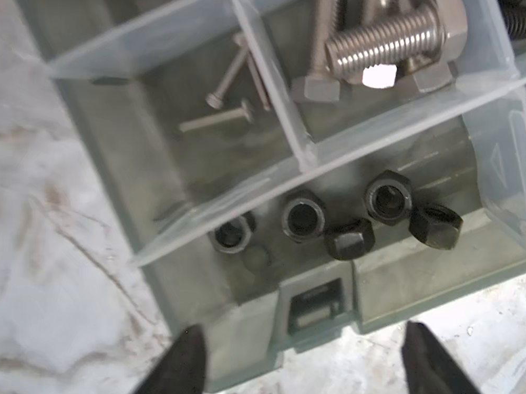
Query: What left/right and up/down correction puts the silver screw @ (242,113) dead ahead of the jaws in millimetres?
Result: 29 millimetres left / 24 millimetres up
Query: How far is the separate nut @ (347,240) from my fingertips in millimetres?
Result: 73 millimetres
Query: How far is the silver screw @ (242,113) in front of your fingers, counting only the direction they point in millimetres?
Result: 98 millimetres
